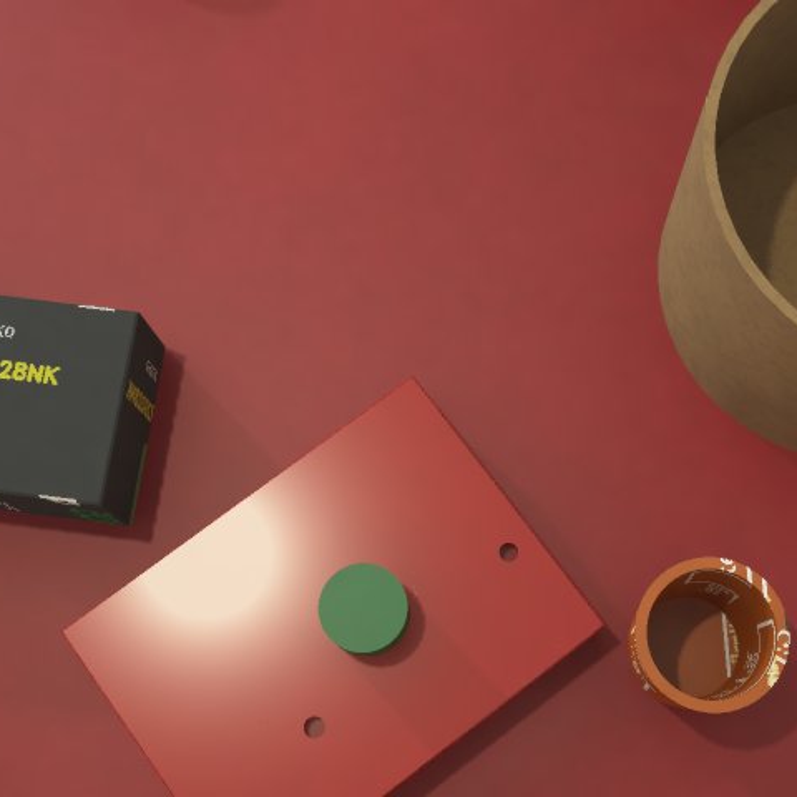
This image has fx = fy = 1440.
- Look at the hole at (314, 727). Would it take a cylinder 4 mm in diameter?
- Yes.
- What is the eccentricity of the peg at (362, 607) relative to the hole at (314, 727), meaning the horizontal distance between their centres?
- Approx. 35 mm.
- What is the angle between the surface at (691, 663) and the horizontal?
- Approx. 0 deg.
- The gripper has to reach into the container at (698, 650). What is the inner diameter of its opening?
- Approx. 36 mm.
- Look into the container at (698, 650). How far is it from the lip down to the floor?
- Approx. 46 mm.
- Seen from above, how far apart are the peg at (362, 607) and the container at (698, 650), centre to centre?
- Approx. 96 mm.
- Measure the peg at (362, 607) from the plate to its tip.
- Approx. 17 mm.
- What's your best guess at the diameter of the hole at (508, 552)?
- Approx. 6 mm.
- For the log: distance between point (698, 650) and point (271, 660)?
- Approx. 128 mm.
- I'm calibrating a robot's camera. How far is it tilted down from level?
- Approx. 75 deg.
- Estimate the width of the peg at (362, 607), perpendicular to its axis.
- Approx. 25 mm.
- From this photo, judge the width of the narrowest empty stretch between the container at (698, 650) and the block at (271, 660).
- Approx. 8 mm.
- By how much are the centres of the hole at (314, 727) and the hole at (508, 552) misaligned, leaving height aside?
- Approx. 75 mm.
